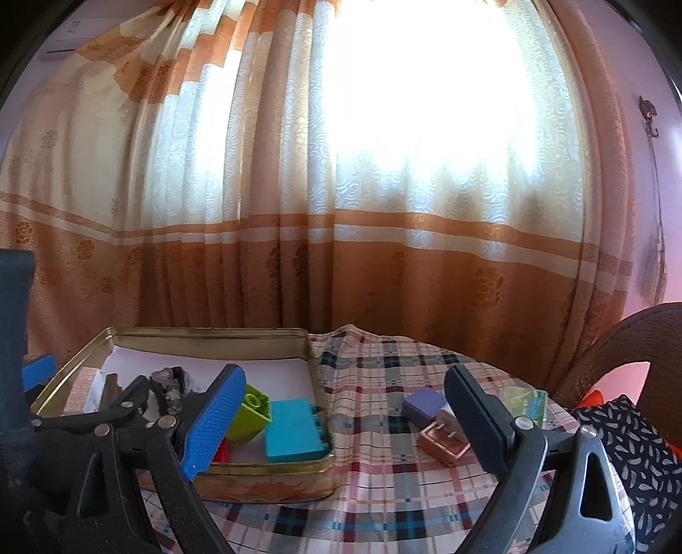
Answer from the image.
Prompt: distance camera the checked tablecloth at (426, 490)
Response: 15.0 cm

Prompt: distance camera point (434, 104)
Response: 40.2 cm

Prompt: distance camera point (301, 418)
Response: 18.1 cm

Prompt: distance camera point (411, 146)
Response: 43.1 cm

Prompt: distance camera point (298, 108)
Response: 52.3 cm

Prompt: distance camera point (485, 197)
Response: 39.1 cm

